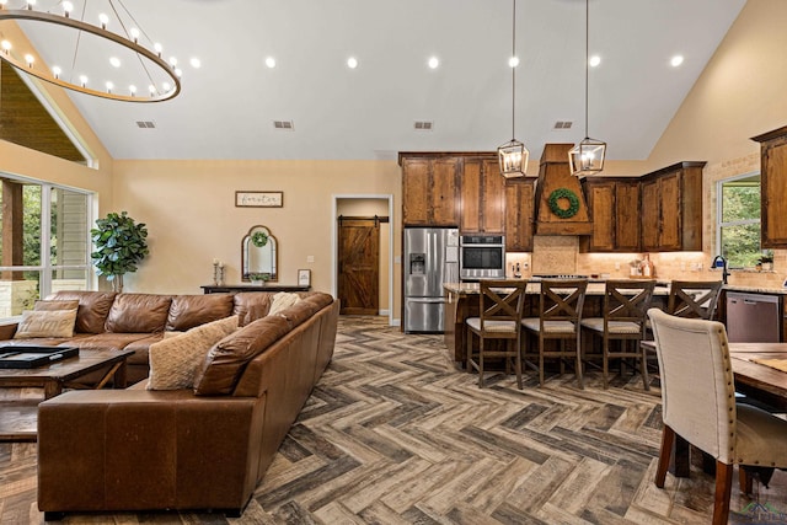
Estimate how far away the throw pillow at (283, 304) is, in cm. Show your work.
Edge pixels: (268, 311), (300, 297)
Physical size ≈ 36.2 cm
Apparent size = √((300 - 268)² + (311 - 297)²) = 35 px
Focal length ≈ 380 px
Depth = focal length × physical size / apparent size = 380 × 36.2 / 35 = 393.0 cm
